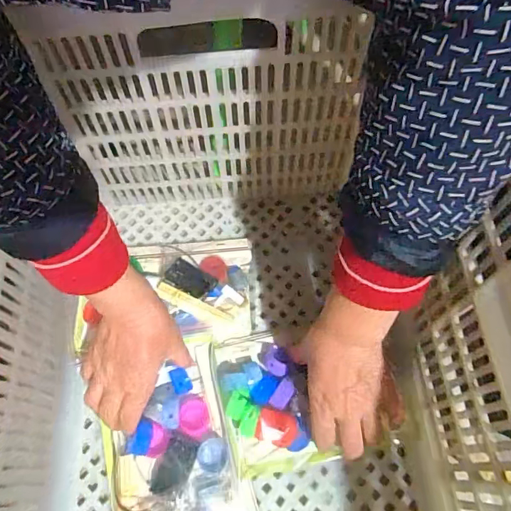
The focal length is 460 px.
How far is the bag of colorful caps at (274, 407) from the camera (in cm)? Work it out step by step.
Endpoints: (250, 338), (289, 472)
True size ≈ 14.7 cm
Size in the image = √((289 - 250)² + (472 - 338)²) = 140 px
Depth = focal length × true size / size in the image = 460 × 14.7 / 140 = 48.3 cm
